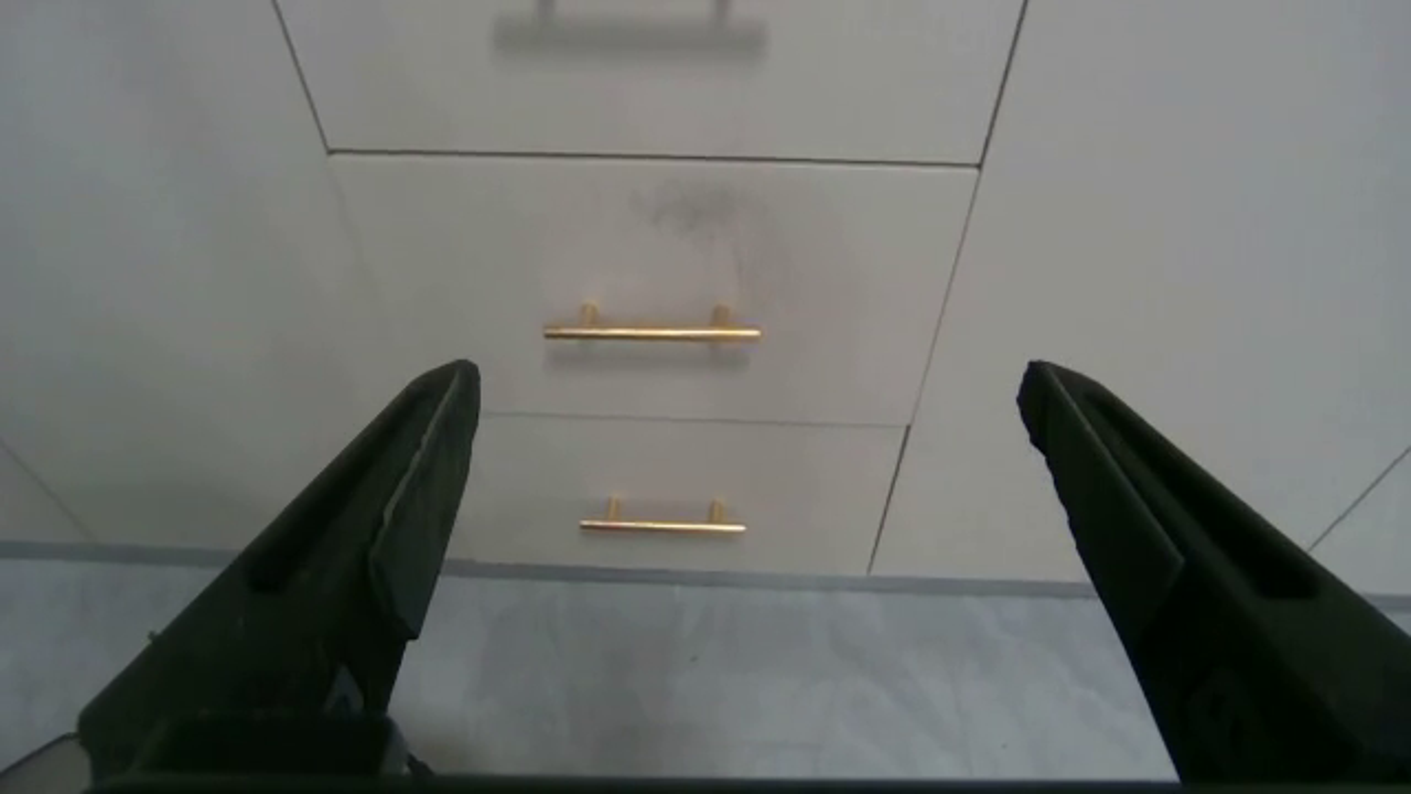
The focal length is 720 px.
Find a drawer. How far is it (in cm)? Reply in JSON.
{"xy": [781, 78], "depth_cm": 40.4}
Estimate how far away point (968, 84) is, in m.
0.404
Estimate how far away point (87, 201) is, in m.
0.469
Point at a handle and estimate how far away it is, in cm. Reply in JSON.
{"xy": [596, 526], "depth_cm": 68.9}
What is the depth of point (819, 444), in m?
0.623
